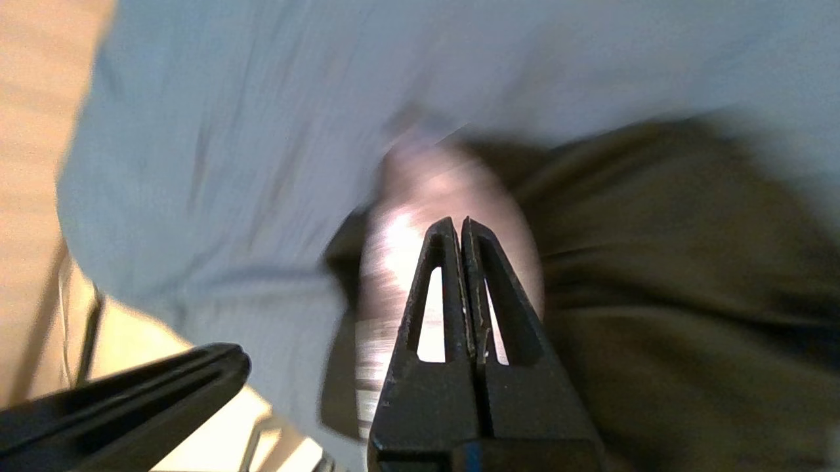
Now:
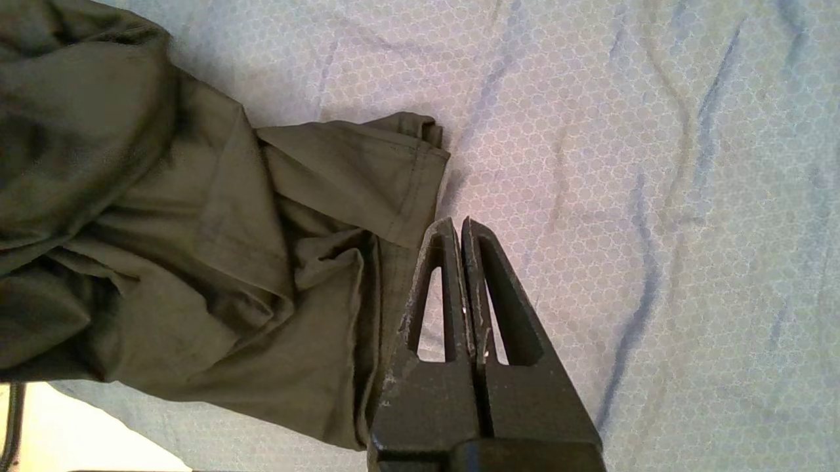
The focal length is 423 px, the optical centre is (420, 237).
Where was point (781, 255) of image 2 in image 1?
out of view
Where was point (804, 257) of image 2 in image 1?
out of view
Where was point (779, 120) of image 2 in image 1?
out of view
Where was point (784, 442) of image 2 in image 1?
out of view
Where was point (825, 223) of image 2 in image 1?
out of view
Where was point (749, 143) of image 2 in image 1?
out of view
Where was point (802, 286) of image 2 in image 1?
out of view
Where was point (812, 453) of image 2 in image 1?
out of view
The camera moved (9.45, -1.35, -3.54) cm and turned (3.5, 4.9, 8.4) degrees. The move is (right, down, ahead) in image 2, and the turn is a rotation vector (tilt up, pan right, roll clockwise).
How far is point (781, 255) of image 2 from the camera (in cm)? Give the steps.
Match in image 1: out of view, so can't triangulate
Depth ≈ 22.8 cm
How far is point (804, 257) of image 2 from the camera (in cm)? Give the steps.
Match in image 1: out of view, so can't triangulate
Depth ≈ 22.5 cm
